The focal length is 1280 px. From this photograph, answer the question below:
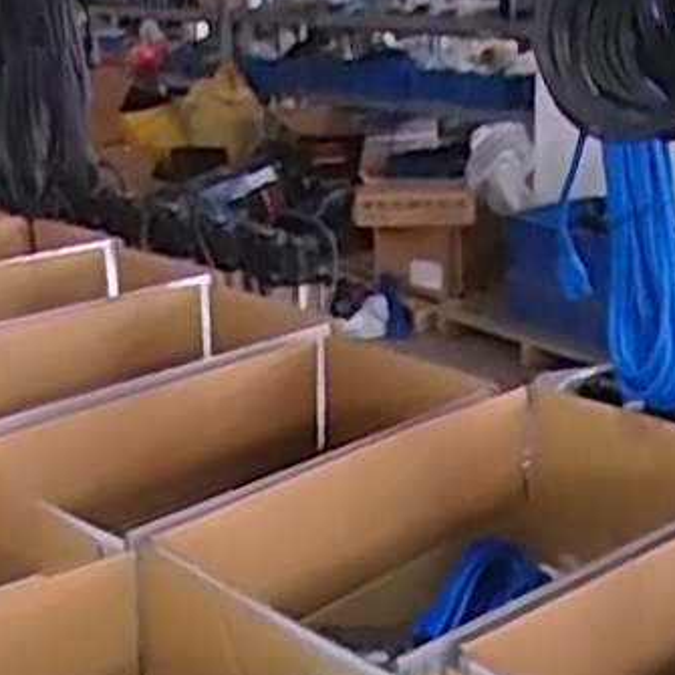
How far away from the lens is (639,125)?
0.513 metres

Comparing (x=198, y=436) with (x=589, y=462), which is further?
(x=198, y=436)

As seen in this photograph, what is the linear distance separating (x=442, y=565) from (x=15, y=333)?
19.44 inches

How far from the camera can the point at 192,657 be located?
829 mm

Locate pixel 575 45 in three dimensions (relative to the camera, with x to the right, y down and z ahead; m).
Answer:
(0.097, -0.119, 0.525)

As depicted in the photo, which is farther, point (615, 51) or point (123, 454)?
point (123, 454)

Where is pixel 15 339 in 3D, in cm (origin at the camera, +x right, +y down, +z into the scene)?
(-31.8, 0.2, 126.1)

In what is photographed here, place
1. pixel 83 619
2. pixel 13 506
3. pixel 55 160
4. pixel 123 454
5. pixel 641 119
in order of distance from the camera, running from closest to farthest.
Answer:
1. pixel 641 119
2. pixel 83 619
3. pixel 13 506
4. pixel 123 454
5. pixel 55 160

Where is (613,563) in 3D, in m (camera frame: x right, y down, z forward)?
(0.167, 0.137, 0.784)

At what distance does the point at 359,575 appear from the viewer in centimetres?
99.7

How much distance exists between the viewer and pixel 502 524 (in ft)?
3.438

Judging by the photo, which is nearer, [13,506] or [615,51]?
[615,51]

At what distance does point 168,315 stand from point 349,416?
0.263 meters

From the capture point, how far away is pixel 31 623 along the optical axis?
2.556ft

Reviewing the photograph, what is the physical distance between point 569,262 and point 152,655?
52.0 centimetres

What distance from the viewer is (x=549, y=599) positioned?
2.463ft

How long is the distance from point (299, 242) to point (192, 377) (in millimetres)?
596

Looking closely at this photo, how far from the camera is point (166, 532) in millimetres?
852

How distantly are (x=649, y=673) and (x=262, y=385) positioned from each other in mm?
462

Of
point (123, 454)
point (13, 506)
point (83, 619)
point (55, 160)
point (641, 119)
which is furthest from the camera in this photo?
point (55, 160)

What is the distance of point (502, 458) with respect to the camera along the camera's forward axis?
101.7 centimetres

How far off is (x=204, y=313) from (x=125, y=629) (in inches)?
23.84

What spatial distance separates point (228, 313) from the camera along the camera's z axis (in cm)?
142.1
